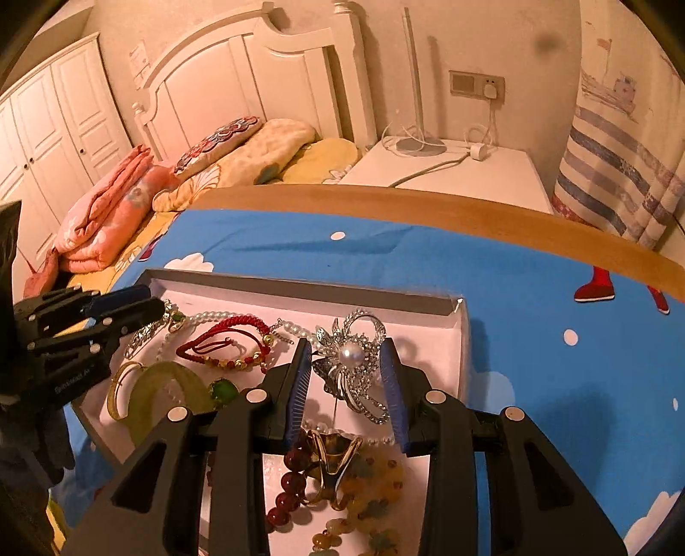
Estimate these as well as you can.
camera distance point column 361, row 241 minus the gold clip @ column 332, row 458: 11.4 cm
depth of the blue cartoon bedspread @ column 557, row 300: 14.9 cm
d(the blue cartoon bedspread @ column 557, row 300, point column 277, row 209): 28.6 cm
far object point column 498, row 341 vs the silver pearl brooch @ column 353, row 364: Point column 498, row 341
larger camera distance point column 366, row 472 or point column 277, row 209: Point column 277, row 209
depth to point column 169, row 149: 124.5 cm
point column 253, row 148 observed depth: 73.3 cm
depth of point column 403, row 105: 72.0 cm
